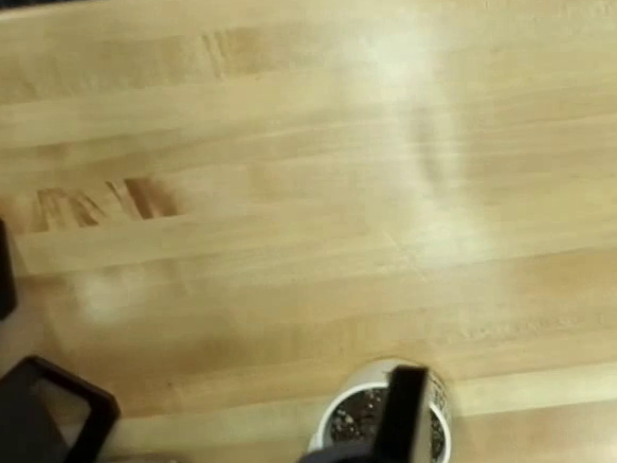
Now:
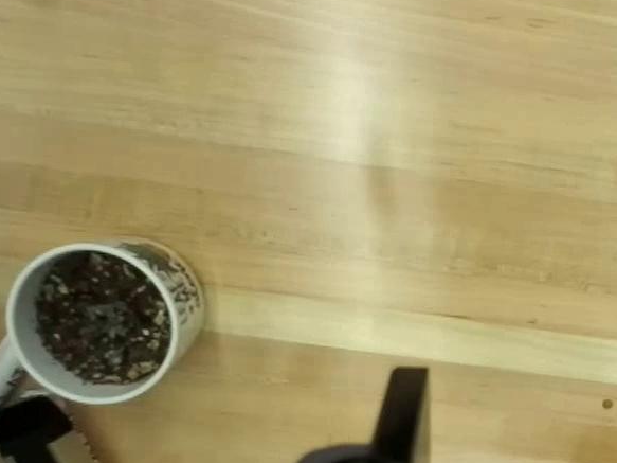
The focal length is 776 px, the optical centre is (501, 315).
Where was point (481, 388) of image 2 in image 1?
out of view
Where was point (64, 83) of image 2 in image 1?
[300, 255]
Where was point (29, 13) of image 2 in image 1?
[261, 208]
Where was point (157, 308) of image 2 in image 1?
[422, 416]
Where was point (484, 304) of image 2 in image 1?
out of view
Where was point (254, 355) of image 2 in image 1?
[495, 428]
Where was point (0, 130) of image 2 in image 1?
[261, 304]
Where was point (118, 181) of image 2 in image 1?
[358, 319]
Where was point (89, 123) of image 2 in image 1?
[326, 280]
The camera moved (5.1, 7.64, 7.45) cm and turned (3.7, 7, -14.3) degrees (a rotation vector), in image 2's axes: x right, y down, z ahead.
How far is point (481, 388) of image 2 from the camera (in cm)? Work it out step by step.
Same point in image 1: out of view, so can't triangulate
Depth by eye ~ 45.5 cm
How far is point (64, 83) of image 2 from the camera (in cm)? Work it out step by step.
Same point in image 1: (300, 255)
Lens distortion: small
Without the rotation = (300, 255) rotated by (-3.7, -7, 14.3) degrees = (213, 242)
Shift in y = 242 - 83 = 159 px
Pixels from centre = 242 - 315 = -73 px
Depth = (focal length * move down - pixels from centre * move ahead) / shift = (776 * 7.64 - (-73) * 7.45) / 159 = (5928.64 - (-543.85)) / 159 = 6472.49 / 159 = 40.7 cm
